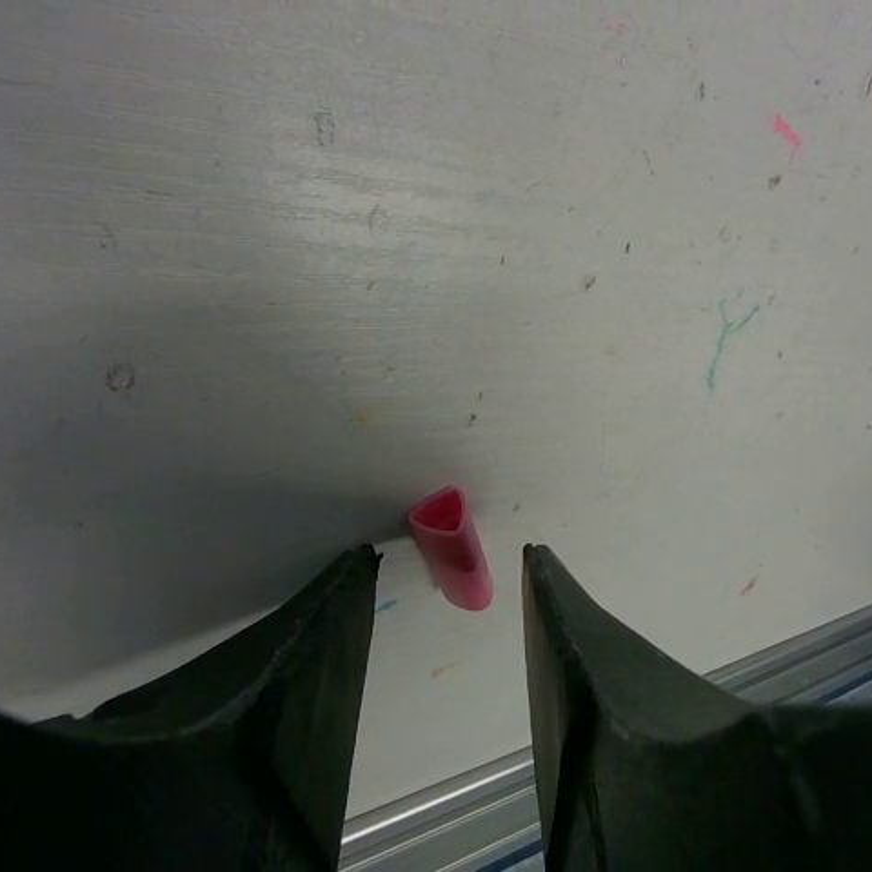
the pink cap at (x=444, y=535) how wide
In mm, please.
13 millimeters
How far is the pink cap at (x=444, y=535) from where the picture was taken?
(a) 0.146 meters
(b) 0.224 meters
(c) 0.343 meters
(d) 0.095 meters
a
